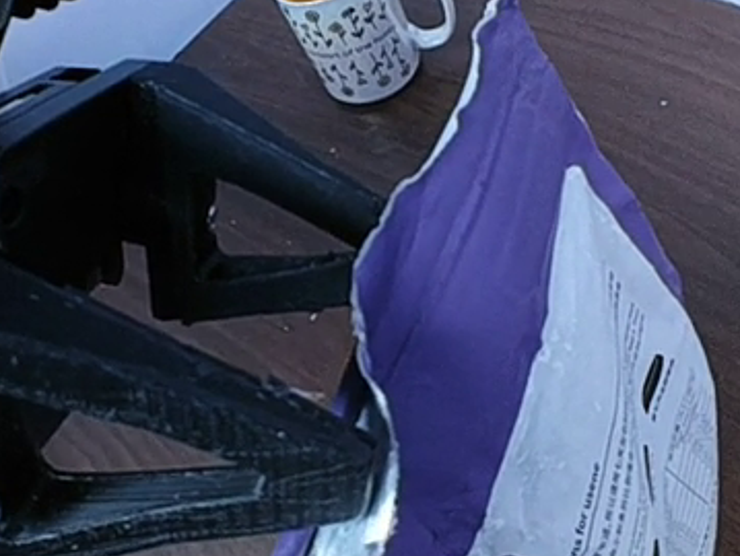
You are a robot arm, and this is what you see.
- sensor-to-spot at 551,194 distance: 14.2 cm
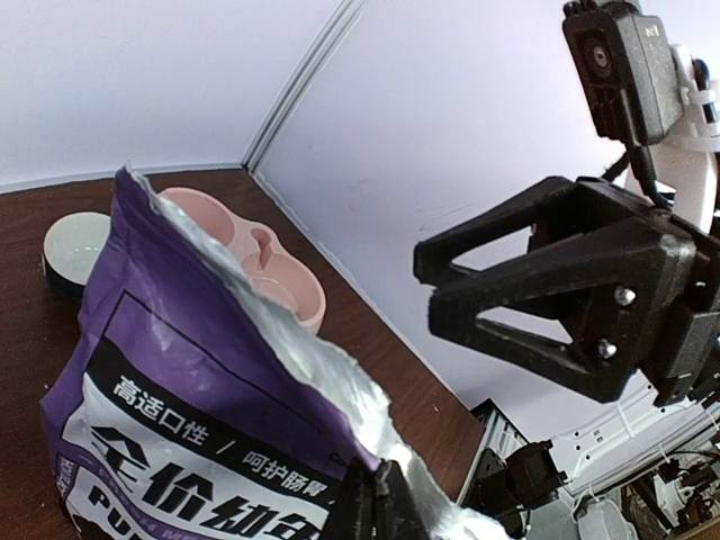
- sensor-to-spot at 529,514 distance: 51.5 cm
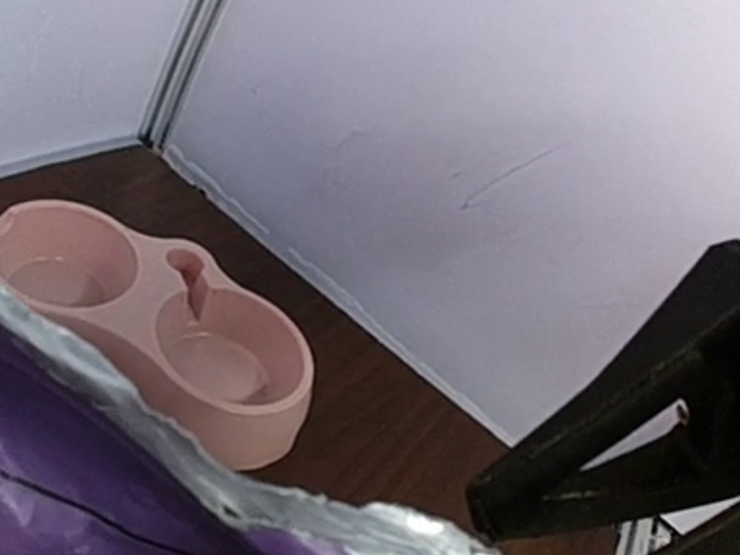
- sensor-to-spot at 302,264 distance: 75.1 cm
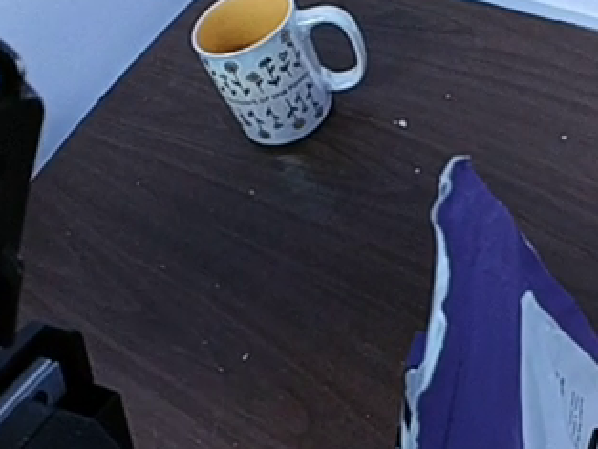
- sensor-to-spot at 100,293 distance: 56.5 cm
